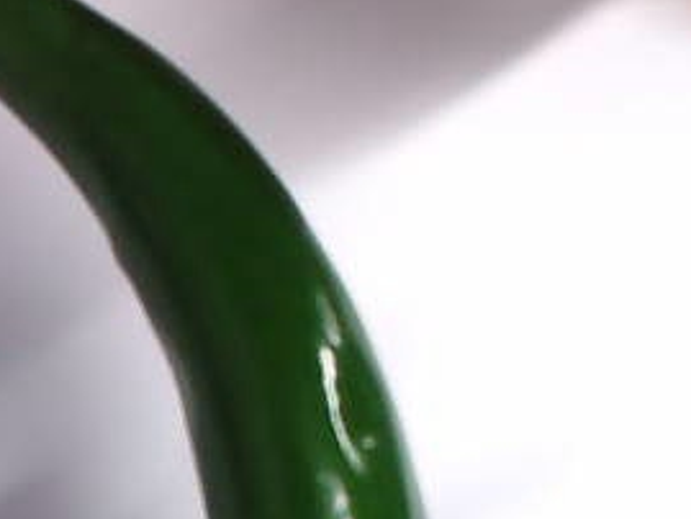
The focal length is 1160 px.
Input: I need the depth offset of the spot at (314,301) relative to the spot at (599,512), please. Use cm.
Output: -14.3
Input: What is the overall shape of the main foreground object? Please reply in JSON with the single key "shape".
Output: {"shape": "long and curved"}
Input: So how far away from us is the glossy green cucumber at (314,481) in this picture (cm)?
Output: 10.5
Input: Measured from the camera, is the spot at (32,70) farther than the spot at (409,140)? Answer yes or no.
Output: no
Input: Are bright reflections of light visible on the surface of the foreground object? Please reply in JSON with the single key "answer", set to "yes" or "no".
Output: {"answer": "yes"}
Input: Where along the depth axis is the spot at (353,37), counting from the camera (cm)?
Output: 26.0
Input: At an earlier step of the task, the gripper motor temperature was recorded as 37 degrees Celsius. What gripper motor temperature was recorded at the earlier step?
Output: The recorded gripper motor temperature was 37 degrees Celsius.
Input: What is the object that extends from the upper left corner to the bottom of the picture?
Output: It is a smooth, glossy, dark green object that resembles a pepper.
